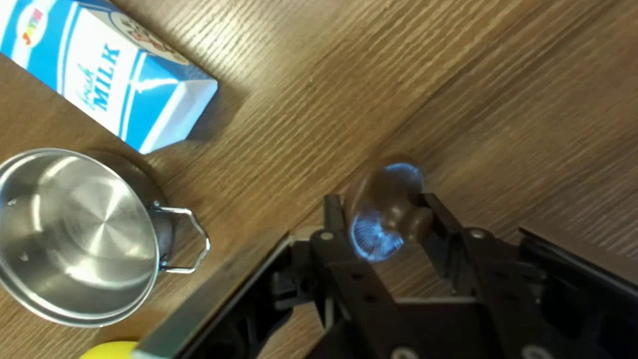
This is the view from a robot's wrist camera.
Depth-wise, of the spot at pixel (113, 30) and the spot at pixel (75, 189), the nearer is the spot at pixel (113, 30).
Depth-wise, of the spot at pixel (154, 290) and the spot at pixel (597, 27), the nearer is the spot at pixel (597, 27).
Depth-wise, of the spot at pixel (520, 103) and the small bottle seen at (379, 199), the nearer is the small bottle seen at (379, 199).
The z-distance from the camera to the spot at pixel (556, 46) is 18 cm.
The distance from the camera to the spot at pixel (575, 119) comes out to 18 cm.
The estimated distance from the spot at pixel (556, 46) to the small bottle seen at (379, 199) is 12 cm.
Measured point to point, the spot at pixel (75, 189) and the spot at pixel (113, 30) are 11 cm apart.
